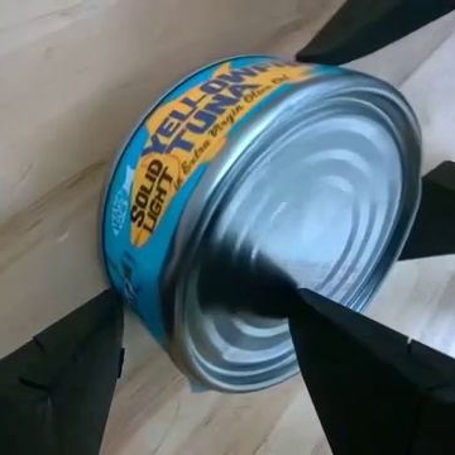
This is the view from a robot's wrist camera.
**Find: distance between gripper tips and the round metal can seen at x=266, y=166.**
Distance is 41 millimeters.

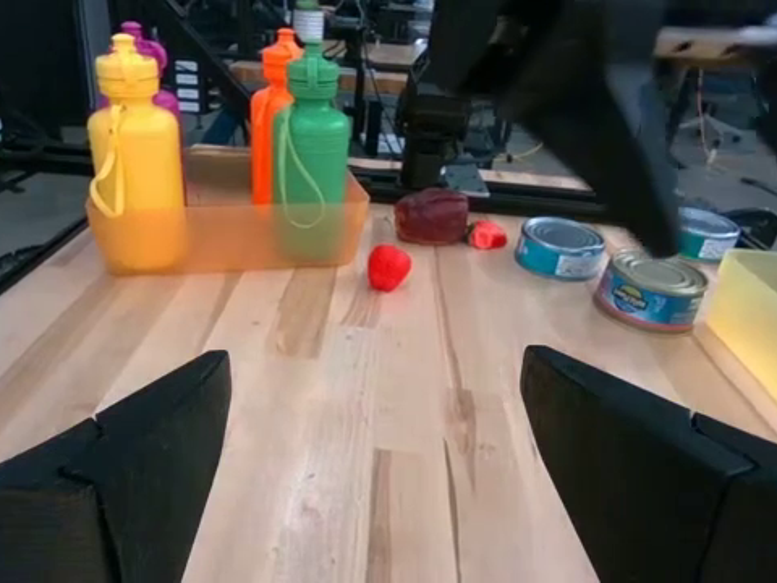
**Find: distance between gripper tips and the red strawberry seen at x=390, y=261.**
Distance is 372 millimeters.

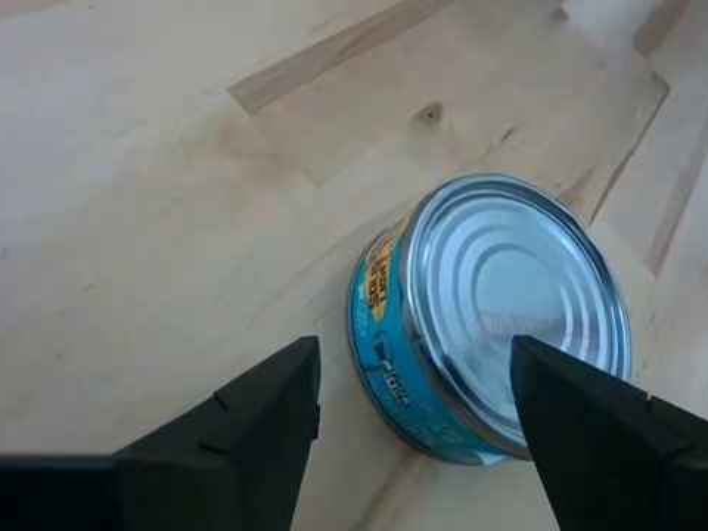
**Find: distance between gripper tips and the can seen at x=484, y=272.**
Distance is 33 millimeters.

